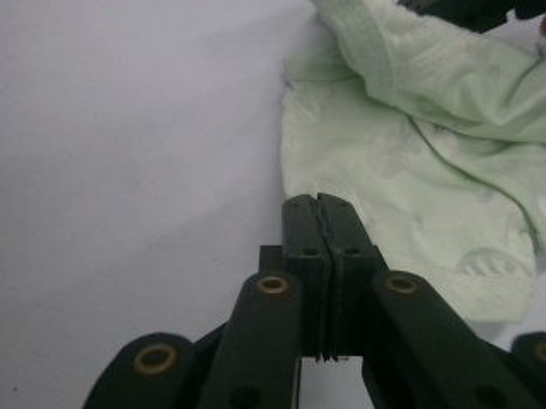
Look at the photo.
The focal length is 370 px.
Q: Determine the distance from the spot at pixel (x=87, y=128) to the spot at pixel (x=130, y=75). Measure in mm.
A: 31 millimetres.
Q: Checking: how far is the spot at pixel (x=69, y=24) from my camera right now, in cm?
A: 16.2 centimetres.
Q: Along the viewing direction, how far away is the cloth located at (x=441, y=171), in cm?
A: 14.7 centimetres.
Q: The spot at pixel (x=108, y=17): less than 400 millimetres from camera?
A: Yes.
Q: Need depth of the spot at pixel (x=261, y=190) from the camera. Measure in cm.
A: 13.7 centimetres.
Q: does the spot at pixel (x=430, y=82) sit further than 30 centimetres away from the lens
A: No.
